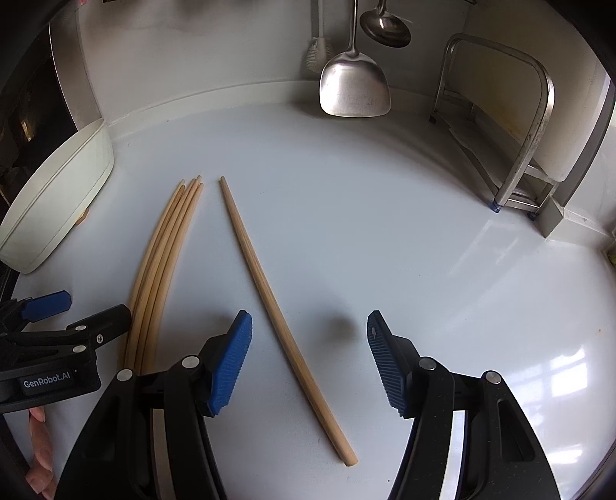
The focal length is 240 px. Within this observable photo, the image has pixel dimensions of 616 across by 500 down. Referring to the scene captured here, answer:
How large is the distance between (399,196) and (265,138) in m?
0.17

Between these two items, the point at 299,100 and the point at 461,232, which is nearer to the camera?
the point at 461,232

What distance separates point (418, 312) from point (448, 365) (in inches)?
1.52

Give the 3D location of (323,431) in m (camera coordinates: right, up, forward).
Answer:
(0.008, -0.087, 0.098)

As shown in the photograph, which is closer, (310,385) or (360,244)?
(310,385)

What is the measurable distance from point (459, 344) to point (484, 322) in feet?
0.09

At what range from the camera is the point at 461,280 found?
0.470ft

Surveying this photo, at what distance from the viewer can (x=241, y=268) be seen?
15.2 centimetres

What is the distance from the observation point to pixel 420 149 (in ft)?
0.78

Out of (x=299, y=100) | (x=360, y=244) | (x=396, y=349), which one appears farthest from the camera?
(x=299, y=100)

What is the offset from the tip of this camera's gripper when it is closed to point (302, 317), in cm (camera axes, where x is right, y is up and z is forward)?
(-0.5, 0.5, 0.5)

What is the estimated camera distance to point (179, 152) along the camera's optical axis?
247 millimetres

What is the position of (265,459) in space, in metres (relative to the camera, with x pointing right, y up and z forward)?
(-0.022, -0.102, 0.089)

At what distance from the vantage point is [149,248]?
159mm

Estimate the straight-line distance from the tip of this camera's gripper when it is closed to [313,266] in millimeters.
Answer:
41

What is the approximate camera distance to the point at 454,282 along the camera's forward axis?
143mm

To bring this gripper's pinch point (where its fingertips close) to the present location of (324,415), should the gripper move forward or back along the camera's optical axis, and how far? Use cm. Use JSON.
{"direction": "back", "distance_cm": 2.7}

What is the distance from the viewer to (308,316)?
13.4 centimetres

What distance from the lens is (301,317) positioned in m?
0.13

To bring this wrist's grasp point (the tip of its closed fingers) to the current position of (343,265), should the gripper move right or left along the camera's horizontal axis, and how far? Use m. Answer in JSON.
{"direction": "right", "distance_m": 0.021}

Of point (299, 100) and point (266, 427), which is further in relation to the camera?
point (299, 100)

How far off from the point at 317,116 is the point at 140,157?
10.43 inches

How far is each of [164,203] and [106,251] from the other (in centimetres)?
7.7

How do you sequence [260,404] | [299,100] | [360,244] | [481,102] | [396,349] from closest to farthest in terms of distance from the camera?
[396,349] → [260,404] → [360,244] → [481,102] → [299,100]

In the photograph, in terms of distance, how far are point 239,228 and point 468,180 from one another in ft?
0.79

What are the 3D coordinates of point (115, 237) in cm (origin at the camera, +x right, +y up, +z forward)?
(-18.8, 2.4, 17.3)

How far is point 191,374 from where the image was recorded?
67 mm
